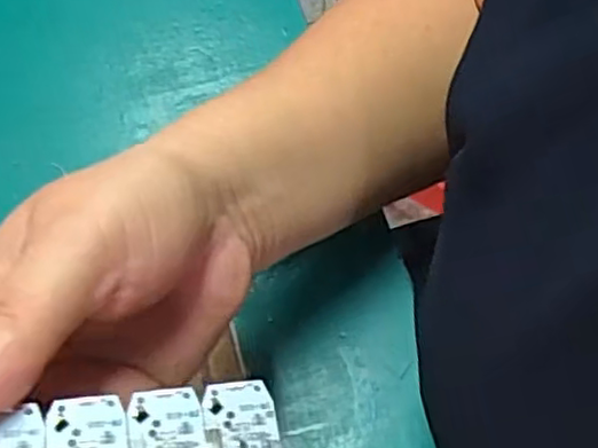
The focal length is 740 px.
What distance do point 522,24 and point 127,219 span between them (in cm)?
12.1

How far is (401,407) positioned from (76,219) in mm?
181

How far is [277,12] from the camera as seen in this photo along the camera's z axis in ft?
1.439

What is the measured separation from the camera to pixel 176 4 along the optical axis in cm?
43.4

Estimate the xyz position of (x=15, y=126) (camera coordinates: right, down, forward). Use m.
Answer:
(-0.150, -0.052, 0.396)

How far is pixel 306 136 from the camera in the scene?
26.8 cm

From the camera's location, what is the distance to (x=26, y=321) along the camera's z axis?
175 mm

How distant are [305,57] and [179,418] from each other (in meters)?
0.156

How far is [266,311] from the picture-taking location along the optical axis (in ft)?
1.115

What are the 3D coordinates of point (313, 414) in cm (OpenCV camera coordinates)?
(0.6, 8.1, 31.9)

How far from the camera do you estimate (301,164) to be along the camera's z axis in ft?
0.872

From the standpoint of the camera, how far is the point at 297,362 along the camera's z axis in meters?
0.331

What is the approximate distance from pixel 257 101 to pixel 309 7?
1.343 meters

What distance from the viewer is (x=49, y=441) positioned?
6.76 inches

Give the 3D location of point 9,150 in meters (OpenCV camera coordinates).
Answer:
(-0.150, -0.038, 0.389)

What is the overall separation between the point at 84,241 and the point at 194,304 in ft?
0.177

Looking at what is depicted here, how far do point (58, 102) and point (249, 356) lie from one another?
182 mm

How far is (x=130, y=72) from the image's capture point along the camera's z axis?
411 millimetres
